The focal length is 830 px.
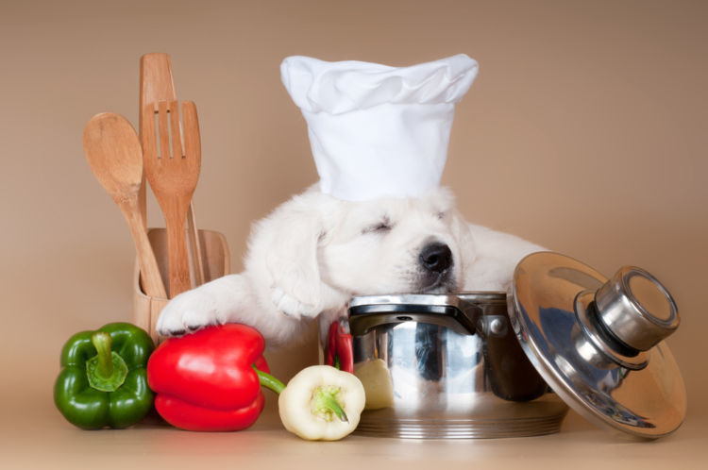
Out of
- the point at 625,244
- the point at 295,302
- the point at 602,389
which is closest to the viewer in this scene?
the point at 602,389

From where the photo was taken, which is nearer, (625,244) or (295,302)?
(295,302)

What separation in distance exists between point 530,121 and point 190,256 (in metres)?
1.58

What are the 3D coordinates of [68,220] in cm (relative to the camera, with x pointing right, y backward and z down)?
(-116, -335, -6)

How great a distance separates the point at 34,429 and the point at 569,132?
235cm

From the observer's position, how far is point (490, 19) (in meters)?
3.53

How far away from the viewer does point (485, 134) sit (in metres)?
3.51

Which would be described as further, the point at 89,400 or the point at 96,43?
the point at 96,43

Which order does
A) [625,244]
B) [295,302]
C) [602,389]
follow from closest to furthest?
[602,389] < [295,302] < [625,244]

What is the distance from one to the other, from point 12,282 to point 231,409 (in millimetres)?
1478

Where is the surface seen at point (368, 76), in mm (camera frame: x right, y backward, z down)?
(38, -2146, -411)

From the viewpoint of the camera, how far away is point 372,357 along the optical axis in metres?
2.00

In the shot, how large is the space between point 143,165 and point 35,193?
0.98 metres

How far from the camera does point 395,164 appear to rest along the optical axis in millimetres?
2244

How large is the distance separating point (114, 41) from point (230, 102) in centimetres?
54

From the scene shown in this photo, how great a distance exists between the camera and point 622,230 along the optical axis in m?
3.36

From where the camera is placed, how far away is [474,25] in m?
3.53

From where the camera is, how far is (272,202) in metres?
3.47

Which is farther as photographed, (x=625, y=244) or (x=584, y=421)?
(x=625, y=244)

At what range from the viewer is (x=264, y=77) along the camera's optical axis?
3.50 m

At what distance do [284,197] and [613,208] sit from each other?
53.5 inches

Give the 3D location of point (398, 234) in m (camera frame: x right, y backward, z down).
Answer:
(0.12, -2.18, 0.00)

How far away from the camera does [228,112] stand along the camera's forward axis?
11.5 feet
